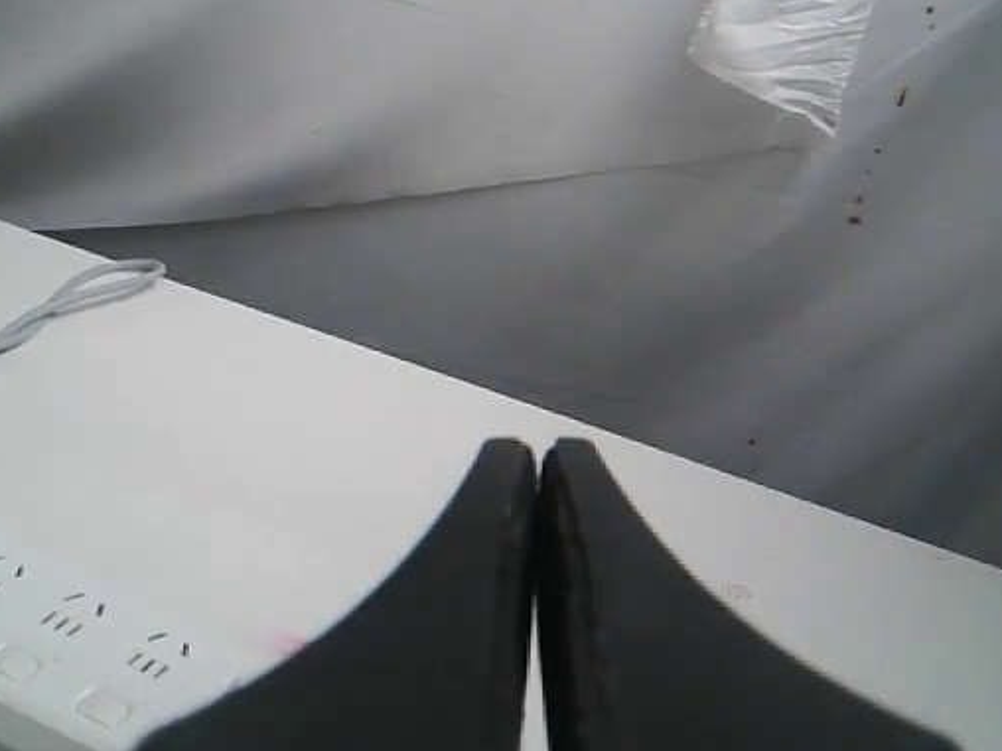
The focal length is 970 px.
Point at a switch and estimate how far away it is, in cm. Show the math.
Pixel: (103, 706)
Edge pixels: (83, 697), (125, 718)
Size in the image = √((125 − 83)² + (718 − 697)²) = 47 px
Actual size ≈ 1.9 cm
Distance = focal length × actual size / size in the image = 970 × 1.9 / 47 = 39.2 cm
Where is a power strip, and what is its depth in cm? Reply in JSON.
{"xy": [64, 671], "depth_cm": 38.2}
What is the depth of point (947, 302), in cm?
89.8
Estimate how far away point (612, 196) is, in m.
0.932
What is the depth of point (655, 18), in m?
0.862
